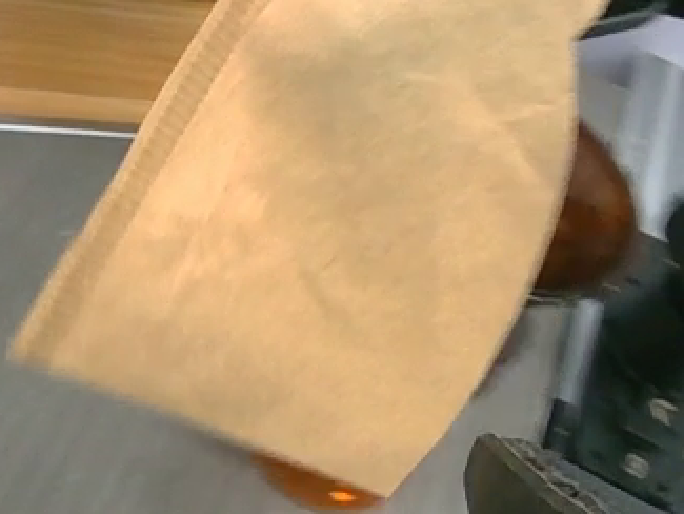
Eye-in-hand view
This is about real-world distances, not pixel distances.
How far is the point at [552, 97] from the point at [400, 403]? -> 0.072 meters.
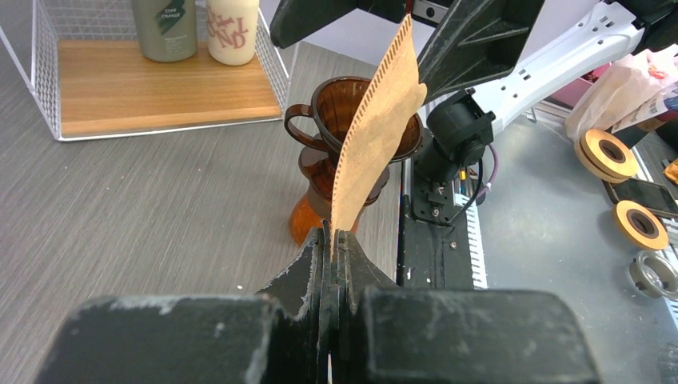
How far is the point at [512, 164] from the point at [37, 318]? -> 0.728 meters.
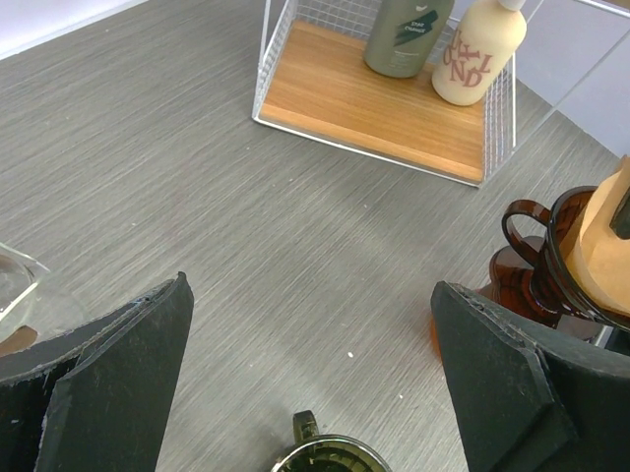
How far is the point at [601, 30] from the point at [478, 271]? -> 0.402 meters.
